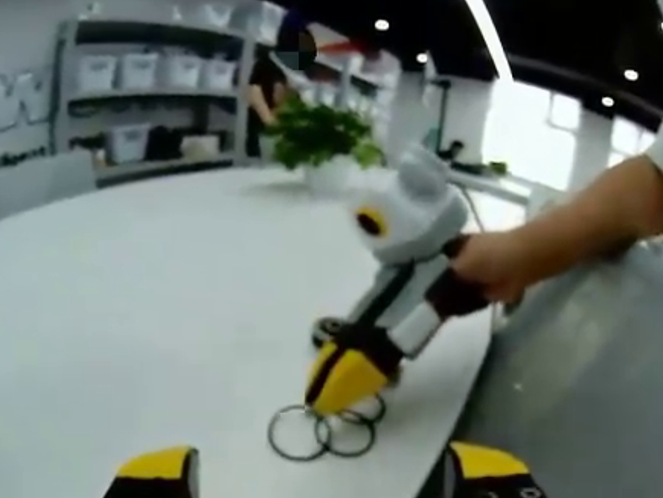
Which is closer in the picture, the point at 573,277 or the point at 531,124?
the point at 573,277

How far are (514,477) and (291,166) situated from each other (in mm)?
967

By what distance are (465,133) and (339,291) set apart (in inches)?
202.73

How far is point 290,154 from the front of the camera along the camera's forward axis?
0.951 meters

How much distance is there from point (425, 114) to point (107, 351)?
5264 mm

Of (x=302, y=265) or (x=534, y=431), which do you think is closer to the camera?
(x=534, y=431)

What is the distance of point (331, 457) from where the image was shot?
18.5 centimetres

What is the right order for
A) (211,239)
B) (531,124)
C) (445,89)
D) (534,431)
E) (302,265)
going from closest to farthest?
(534,431) → (302,265) → (211,239) → (445,89) → (531,124)

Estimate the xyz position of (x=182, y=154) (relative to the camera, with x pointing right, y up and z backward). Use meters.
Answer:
(-1.144, 0.778, -2.291)

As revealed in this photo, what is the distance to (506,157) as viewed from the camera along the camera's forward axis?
4.379 metres

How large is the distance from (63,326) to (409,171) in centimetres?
37.4

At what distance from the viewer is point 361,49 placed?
3698 mm

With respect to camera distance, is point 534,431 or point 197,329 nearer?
point 534,431

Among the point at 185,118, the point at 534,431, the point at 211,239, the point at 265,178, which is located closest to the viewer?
the point at 534,431

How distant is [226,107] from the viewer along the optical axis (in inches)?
110.27

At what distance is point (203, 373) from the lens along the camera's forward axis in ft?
0.798

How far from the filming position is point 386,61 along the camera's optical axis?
160.01 inches

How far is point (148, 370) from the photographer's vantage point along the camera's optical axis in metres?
0.233

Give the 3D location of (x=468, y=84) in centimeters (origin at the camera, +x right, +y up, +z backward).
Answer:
(220.8, 274.5, -447.6)

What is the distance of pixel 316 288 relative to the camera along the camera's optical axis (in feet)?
1.342

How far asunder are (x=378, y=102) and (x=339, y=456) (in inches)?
183.54

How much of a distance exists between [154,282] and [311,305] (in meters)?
0.207

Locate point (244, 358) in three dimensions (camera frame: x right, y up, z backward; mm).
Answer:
(-77, -96, -270)
